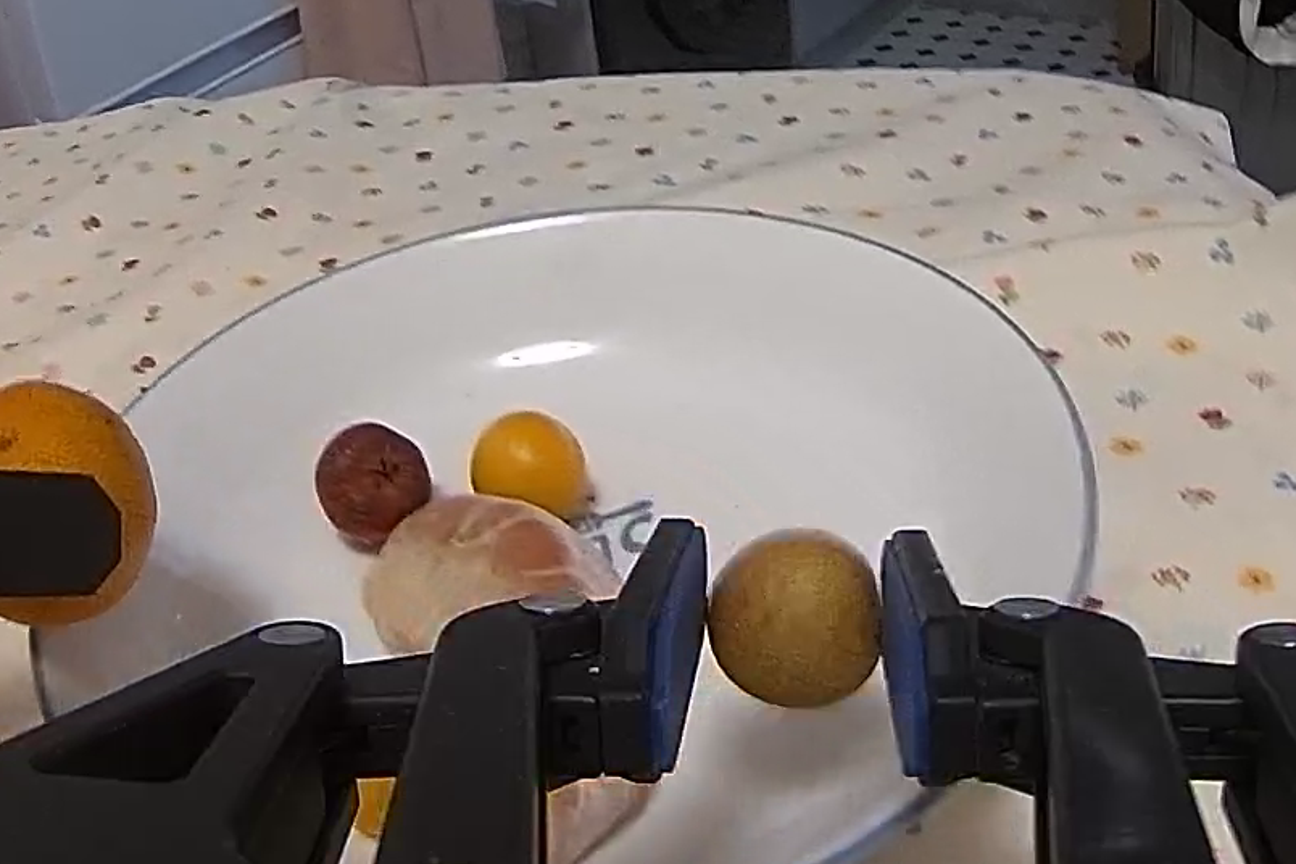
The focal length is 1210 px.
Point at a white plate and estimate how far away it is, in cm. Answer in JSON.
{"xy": [750, 374], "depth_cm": 27.9}
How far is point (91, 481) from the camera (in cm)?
14.6
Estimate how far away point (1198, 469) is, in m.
0.259
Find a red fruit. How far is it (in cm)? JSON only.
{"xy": [374, 477], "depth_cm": 24.0}
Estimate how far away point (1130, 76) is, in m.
2.362
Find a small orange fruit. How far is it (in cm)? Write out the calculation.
Pixel: (526, 455)
Endpoints: (475, 443), (586, 477)
Span in the image = sqrt((586 - 475)^2 + (477 - 443)^2) = 116 px
Actual span: about 2.4 cm
Distance = focal length * actual span / span in the image = 1210 * 2.4 / 116 = 25.0 cm
